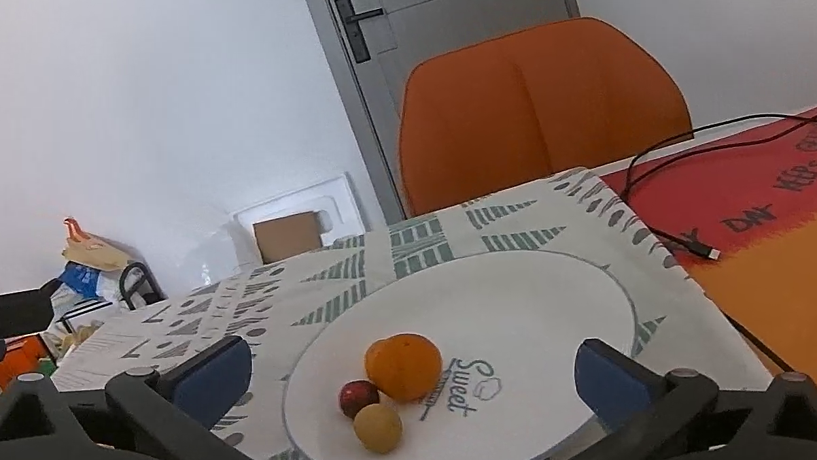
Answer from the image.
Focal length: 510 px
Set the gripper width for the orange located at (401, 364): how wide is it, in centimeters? ~4.3 centimetres.
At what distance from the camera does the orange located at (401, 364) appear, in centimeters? ~26.6 centimetres.
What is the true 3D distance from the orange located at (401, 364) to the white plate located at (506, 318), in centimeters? ~8.1 centimetres.
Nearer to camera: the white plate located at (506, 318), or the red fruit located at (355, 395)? The red fruit.
